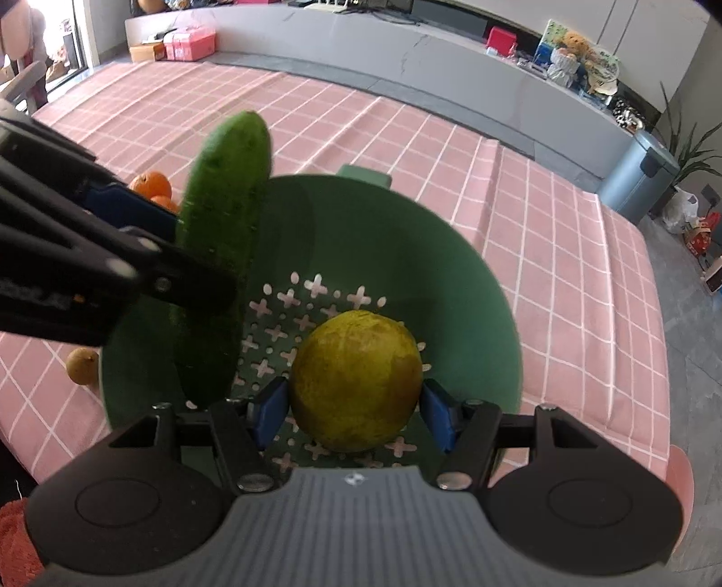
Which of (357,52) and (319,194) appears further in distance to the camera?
(357,52)

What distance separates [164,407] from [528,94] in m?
1.625

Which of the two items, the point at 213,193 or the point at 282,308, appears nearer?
the point at 213,193

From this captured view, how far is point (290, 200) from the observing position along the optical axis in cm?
18.9

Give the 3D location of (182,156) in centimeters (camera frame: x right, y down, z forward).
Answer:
(-18.6, -15.7, 30.3)

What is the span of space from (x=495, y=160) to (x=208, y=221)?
0.370m

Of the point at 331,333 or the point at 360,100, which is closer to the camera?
the point at 331,333

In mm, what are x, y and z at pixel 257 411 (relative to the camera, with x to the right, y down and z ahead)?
(-29, 32, 95)

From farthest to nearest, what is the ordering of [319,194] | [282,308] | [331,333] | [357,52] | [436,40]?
1. [357,52]
2. [436,40]
3. [282,308]
4. [319,194]
5. [331,333]

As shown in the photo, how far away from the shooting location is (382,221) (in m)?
0.195

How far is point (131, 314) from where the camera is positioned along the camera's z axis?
0.138 meters

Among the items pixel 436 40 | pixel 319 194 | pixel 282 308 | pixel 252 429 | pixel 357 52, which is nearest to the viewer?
pixel 252 429

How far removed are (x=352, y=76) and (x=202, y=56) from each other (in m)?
0.926

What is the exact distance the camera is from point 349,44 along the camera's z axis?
4.113 feet

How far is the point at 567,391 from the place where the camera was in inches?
8.63

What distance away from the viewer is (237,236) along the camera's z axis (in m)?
0.119

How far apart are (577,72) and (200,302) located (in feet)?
5.838

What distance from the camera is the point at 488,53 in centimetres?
108.5

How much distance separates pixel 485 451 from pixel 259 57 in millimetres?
1975

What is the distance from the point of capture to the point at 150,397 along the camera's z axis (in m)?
0.133

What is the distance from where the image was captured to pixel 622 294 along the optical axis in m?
0.289

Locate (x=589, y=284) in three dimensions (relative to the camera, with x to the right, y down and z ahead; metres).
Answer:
(0.238, -0.020, 0.285)

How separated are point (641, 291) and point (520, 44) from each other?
1.580 meters
